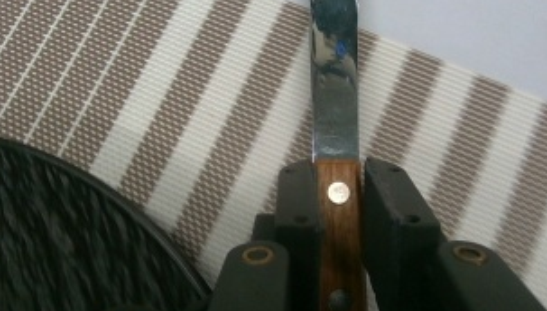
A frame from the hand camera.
(1) Tell me the distance between the spot at pixel (157, 24) and the spot at pixel (316, 131).
(A) 19 cm
(B) 8 cm
(C) 12 cm
(D) 5 cm
Solution: (B)
(2) Which is nearest the camera out of the spot at pixel (316, 131) and the spot at pixel (37, 11)?
(A) the spot at pixel (316, 131)
(B) the spot at pixel (37, 11)
Solution: (A)
(3) Compare the depth of the spot at pixel (246, 188) and the spot at pixel (354, 75); which is closer to the camera?
(A) the spot at pixel (246, 188)
(B) the spot at pixel (354, 75)
Solution: (B)
(4) Quick one: depth of the spot at pixel (157, 24)?
(A) 10 cm
(B) 14 cm
(C) 20 cm
Solution: (B)
(5) Distance from camera: which is greater, the spot at pixel (387, 243) or the spot at pixel (123, 102)?
(A) the spot at pixel (123, 102)
(B) the spot at pixel (387, 243)
Solution: (A)
(6) How far is it from the spot at pixel (37, 11) over to the spot at pixel (246, 188)?
(A) 21 cm
(B) 10 cm
(C) 5 cm
(D) 2 cm
Solution: (B)
